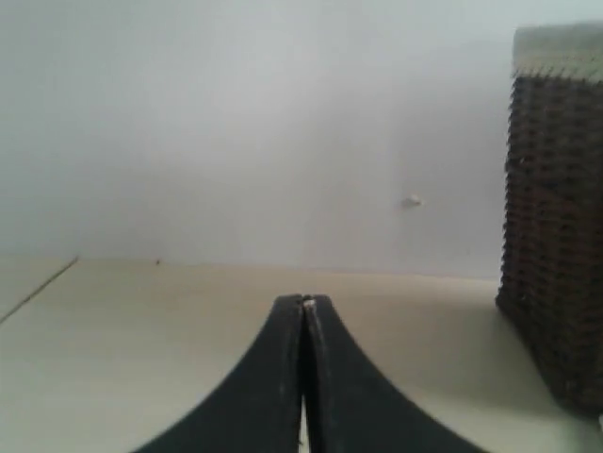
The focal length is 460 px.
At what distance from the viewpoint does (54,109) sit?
0.638 meters

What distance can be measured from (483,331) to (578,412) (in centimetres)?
13.8

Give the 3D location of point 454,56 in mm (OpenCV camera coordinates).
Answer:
(196, -189, 593)

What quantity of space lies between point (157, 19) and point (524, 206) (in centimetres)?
49.7

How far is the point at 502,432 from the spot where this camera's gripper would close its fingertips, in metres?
0.362

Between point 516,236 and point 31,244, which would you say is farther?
point 31,244

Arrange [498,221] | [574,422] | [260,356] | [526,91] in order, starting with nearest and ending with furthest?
[260,356], [574,422], [526,91], [498,221]

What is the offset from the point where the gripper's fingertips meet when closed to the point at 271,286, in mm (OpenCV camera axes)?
(-40, 79, 518)

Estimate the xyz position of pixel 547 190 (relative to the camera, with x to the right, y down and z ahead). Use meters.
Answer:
(0.249, -0.015, 0.471)

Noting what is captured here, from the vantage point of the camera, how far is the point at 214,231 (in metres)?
0.688

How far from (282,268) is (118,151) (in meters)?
0.287

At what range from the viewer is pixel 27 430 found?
1.240 feet

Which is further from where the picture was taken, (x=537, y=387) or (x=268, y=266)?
(x=268, y=266)

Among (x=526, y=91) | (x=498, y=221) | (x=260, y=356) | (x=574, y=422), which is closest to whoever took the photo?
(x=260, y=356)

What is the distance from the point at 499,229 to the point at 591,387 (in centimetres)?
28.7

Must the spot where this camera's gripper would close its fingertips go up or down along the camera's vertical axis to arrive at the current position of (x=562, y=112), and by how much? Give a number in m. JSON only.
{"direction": "up", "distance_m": 0.119}

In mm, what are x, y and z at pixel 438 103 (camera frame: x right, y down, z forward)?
(182, -134, 612)

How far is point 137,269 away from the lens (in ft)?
2.206

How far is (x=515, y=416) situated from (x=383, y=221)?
1.029 ft

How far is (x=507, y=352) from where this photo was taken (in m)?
0.511

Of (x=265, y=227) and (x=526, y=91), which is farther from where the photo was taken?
(x=265, y=227)

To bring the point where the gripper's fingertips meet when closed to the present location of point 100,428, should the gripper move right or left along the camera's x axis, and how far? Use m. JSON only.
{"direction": "left", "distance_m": 0.165}

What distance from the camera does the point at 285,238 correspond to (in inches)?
27.06

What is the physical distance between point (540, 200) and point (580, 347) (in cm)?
14.9

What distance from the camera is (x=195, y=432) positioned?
0.062 metres

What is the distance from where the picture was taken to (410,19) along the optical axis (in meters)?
0.583

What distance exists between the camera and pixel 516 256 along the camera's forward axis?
0.551 metres
